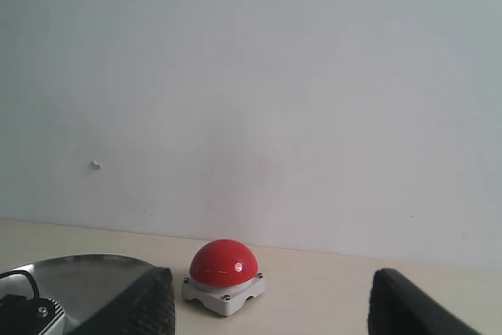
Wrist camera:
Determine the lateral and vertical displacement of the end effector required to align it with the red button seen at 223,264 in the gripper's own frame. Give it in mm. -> left 56mm and down 206mm
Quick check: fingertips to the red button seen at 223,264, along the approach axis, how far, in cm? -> 35.7cm
